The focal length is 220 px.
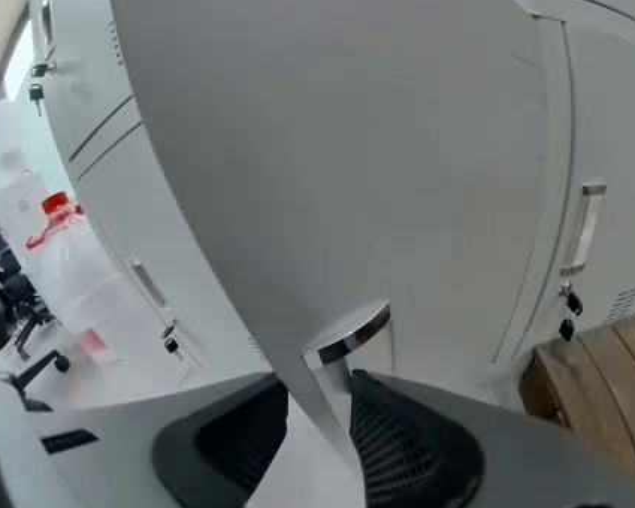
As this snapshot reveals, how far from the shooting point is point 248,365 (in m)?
0.377

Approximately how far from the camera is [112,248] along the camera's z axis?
0.290m

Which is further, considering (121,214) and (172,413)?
(121,214)

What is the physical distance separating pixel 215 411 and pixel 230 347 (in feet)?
1.096

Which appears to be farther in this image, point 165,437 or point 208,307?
point 208,307

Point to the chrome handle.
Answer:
[350, 332]

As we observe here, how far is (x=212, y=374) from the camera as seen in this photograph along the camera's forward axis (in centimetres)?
43.5

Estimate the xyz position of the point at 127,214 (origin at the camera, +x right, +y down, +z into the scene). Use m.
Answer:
(-0.251, -0.054, 0.248)

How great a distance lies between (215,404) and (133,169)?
27.4 cm

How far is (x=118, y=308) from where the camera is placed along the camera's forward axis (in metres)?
0.373

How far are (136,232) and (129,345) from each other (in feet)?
1.023

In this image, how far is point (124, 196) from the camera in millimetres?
233

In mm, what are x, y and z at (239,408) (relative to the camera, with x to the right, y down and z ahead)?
(-28, 55, 69)

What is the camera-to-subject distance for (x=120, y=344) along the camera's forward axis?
0.375 m

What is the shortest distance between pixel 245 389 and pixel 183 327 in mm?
353

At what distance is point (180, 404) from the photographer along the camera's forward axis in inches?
2.40

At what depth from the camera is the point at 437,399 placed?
6.6cm
